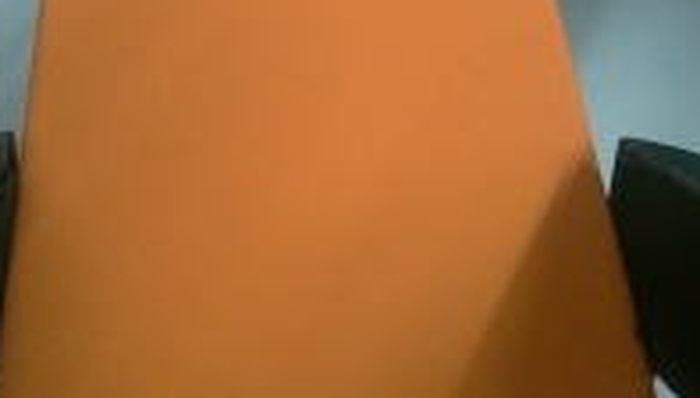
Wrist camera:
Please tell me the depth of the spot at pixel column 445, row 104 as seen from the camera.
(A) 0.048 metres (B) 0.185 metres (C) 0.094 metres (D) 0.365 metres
C
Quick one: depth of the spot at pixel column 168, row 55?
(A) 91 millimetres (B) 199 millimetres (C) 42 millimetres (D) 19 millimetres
A
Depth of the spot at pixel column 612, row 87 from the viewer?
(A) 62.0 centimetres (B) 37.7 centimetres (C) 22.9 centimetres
C
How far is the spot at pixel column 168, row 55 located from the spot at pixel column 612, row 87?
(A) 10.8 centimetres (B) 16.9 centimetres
B
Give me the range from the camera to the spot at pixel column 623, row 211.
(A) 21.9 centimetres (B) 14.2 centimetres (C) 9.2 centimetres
C
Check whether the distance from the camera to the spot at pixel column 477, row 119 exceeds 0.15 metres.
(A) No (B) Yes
A
